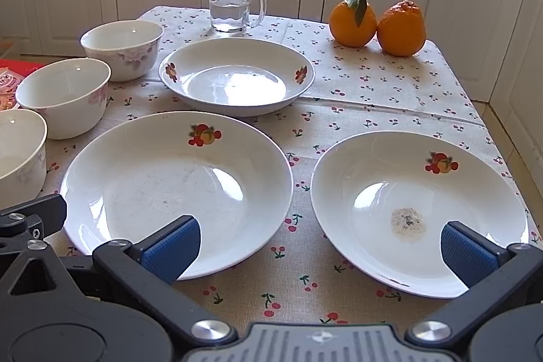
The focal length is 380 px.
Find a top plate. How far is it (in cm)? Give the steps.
Pixel: (235, 77)
Opposite edges: (160, 75), (313, 79)
Apparent size = √((313 - 160)² + (79 - 75)²) = 153 px
Physical size ≈ 17.5 cm
Distance from the camera = focal length × physical size / apparent size = 380 × 17.5 / 153 = 43.5 cm
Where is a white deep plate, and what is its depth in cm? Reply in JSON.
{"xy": [151, 170], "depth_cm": 29.5}
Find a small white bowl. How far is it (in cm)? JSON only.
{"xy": [126, 38], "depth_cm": 44.4}
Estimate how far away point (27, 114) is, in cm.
25.7
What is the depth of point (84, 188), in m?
0.247
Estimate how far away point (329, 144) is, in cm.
37.5
